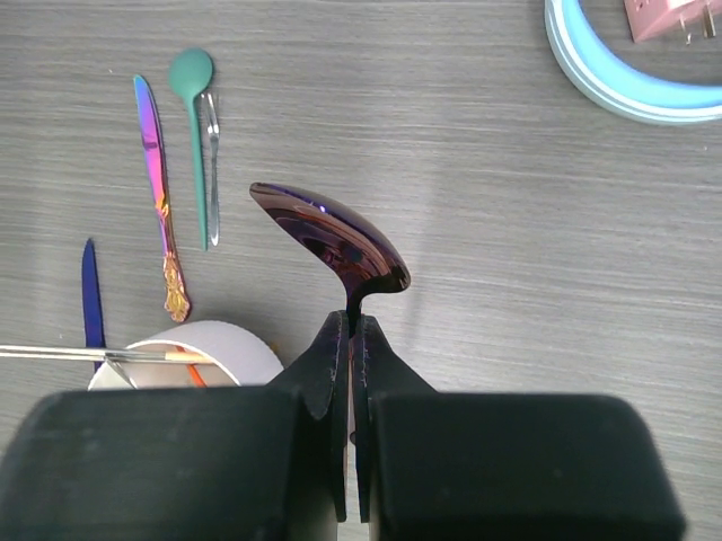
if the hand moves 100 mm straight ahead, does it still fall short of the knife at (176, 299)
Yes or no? Yes
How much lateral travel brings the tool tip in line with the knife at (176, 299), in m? From here, 0.173 m left.
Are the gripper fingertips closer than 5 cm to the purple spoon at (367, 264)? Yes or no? Yes
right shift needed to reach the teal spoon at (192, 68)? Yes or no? No
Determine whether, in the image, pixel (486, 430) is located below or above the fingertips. In the image, pixel (486, 430) is below the fingertips.
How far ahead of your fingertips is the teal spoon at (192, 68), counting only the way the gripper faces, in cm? The teal spoon at (192, 68) is 29.8 cm ahead.
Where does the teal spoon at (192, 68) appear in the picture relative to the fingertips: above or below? The teal spoon at (192, 68) appears above the fingertips in the picture.
